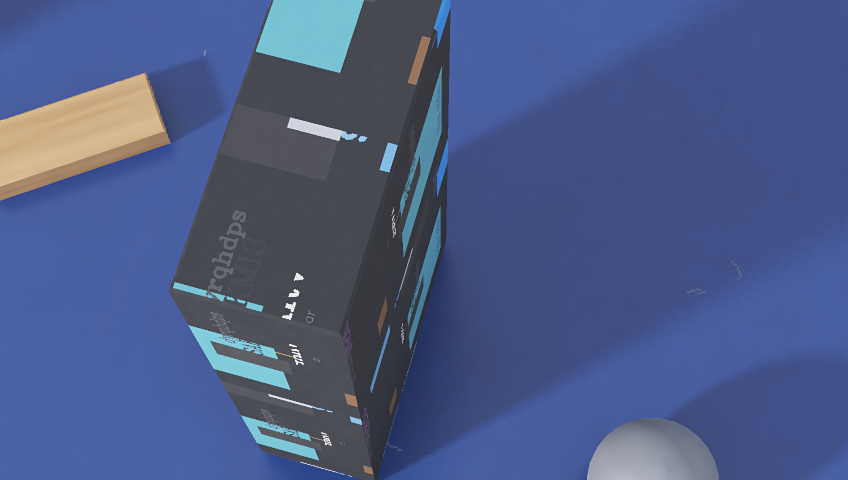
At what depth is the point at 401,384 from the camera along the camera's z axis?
18.59 inches

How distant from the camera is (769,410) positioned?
1.574 ft

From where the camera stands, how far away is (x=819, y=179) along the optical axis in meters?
0.505

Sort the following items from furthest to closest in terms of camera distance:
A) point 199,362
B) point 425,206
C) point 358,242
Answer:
1. point 199,362
2. point 425,206
3. point 358,242

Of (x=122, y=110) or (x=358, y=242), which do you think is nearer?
(x=358, y=242)

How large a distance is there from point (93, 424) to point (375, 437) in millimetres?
104

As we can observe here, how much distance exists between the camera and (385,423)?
1.484 ft

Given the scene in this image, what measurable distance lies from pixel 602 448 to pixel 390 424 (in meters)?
0.068

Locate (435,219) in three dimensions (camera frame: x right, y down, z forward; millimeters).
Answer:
(3, -6, 440)

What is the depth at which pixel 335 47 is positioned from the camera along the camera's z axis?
32.7cm

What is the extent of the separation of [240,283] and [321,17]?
0.063 metres

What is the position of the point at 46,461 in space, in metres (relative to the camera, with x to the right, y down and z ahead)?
(-0.121, 0.071, 0.476)

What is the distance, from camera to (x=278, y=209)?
12.38 inches

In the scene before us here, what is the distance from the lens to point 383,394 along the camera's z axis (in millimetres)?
423

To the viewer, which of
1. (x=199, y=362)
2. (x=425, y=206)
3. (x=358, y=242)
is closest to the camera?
(x=358, y=242)

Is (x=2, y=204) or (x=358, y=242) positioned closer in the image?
(x=358, y=242)

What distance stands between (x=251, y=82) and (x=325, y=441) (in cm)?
13.7

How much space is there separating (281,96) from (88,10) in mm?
229

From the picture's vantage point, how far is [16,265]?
1.633 feet

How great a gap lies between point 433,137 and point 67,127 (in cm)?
17.4

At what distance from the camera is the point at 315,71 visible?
32.5 centimetres

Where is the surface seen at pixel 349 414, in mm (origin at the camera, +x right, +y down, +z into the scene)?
(-19, 44, 379)
